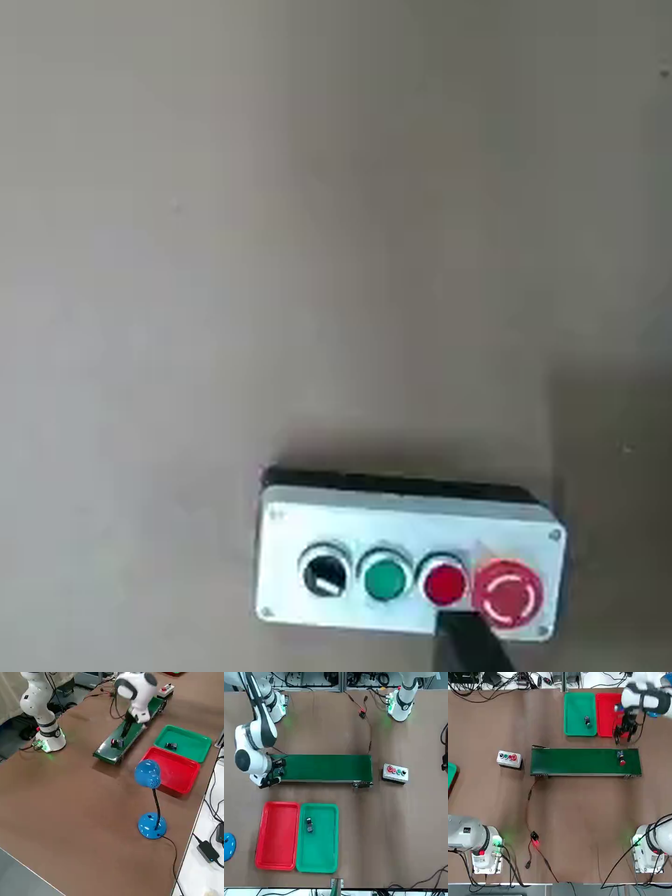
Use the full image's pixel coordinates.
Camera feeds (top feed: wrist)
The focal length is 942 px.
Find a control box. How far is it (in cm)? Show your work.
Location: (405, 527)
Edge pixels: (257, 544), (563, 569)
Apparent size = √((563 − 257)² + (569 − 544)²) = 307 px
Real size ≈ 17.3 cm
Depth = focal length × real size ÷ apparent size = 942 × 17.3 ÷ 307 = 53.1 cm
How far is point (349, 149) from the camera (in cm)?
56.3
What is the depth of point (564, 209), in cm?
56.6
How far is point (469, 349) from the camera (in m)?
0.58
